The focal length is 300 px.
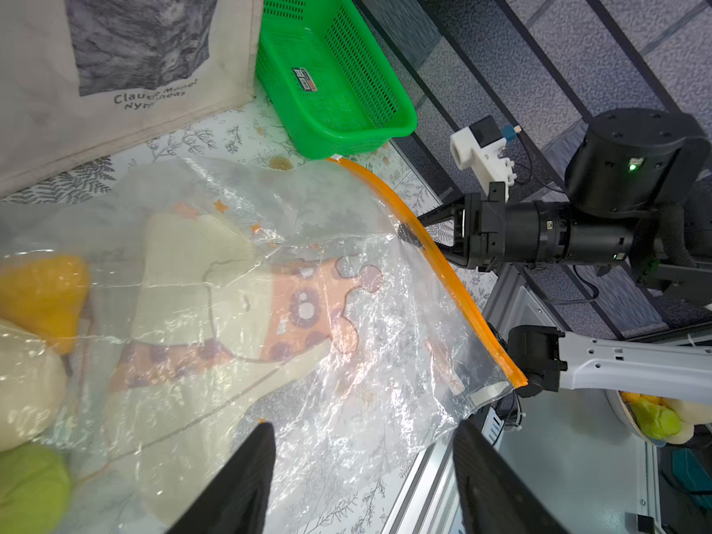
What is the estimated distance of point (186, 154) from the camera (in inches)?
16.44

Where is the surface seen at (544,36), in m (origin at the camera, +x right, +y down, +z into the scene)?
(0.318, -0.364, 0.498)

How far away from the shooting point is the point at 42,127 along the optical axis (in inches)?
11.43

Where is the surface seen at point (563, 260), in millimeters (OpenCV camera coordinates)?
(195, -5, 279)

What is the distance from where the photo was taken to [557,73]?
20.15 inches

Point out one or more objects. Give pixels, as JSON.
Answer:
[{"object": "zip-top bag", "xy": [345, 352]}, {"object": "soft toy", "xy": [307, 305]}, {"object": "yellow-orange fruit", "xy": [34, 296]}]

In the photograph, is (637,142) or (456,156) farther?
(456,156)

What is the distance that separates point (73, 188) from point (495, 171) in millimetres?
455

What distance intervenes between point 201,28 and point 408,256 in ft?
1.054

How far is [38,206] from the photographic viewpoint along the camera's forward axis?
0.315 metres

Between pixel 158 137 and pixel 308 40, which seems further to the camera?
pixel 308 40

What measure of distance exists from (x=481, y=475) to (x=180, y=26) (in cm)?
39.4

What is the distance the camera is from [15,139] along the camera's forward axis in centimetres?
28.1

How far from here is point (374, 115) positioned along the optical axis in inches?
24.77

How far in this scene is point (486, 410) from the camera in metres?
0.508

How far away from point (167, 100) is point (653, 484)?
1.167 metres

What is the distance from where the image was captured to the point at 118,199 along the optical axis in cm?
34.9
